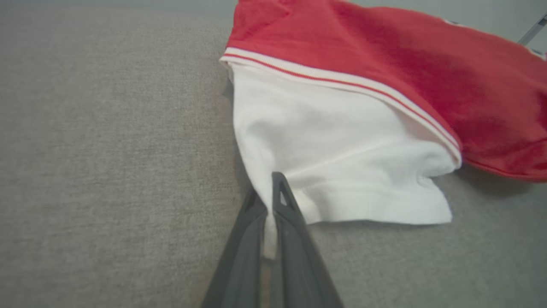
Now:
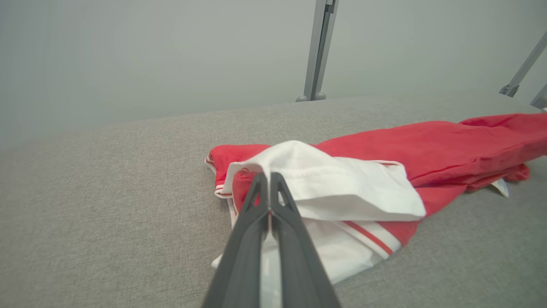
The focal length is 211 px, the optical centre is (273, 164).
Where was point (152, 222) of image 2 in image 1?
[54, 92]
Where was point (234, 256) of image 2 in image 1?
on the gripper
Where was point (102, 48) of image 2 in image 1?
out of view
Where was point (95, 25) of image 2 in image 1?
out of view
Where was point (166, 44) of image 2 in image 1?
out of view
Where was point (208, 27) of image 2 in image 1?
out of view
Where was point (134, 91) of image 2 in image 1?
out of view
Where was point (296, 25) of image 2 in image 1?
out of view
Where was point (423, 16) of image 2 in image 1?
out of view
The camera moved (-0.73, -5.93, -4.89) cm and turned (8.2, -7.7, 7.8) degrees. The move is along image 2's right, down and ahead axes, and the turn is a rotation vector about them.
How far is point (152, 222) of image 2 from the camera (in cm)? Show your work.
Same point in image 1: (54, 92)
Lens distortion: too large to triangulate
Estimated depth ≈ 18.6 cm
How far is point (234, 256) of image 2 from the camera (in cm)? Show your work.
Same point in image 1: it moves with the camera, so can't triangulate
Estimated depth ≈ 6.1 cm
